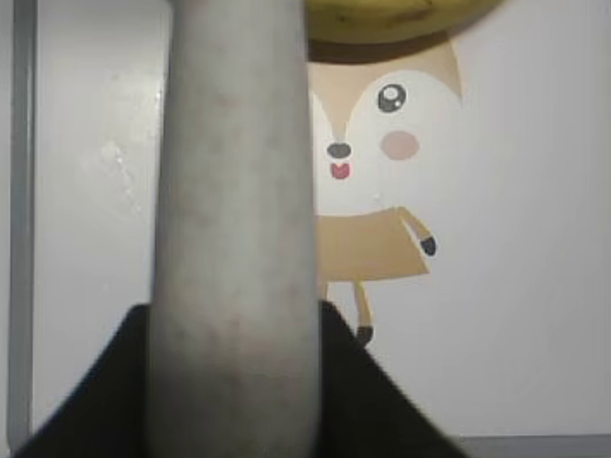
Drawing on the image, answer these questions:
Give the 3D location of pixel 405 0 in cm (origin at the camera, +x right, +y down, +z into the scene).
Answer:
(3.2, -7.3, 27.0)

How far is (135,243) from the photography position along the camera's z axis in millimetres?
288

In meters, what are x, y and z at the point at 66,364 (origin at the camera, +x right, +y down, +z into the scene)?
(-0.081, 0.046, 0.283)

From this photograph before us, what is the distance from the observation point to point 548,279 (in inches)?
12.05

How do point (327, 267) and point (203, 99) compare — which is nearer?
point (203, 99)

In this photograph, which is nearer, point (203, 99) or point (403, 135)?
point (203, 99)

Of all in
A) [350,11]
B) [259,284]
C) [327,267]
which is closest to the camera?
[259,284]

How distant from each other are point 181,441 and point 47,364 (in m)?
0.208

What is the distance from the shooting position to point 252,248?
0.091m

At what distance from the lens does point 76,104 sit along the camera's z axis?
28.8 cm

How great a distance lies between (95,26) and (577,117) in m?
0.175

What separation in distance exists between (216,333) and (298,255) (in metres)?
0.013

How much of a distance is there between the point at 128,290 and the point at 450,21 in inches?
5.55

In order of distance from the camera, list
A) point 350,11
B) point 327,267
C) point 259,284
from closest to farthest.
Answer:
point 259,284 < point 350,11 < point 327,267

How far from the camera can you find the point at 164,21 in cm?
29.3

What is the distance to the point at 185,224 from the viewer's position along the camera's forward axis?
92 millimetres

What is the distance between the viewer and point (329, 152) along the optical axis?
0.298 metres

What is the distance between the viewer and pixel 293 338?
9.2 cm

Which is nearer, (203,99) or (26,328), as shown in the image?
(203,99)

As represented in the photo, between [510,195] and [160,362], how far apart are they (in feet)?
0.764

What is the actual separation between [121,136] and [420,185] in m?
0.107

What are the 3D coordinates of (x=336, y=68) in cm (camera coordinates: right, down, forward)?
(1.1, -5.7, 29.9)

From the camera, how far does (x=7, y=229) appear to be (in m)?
0.286
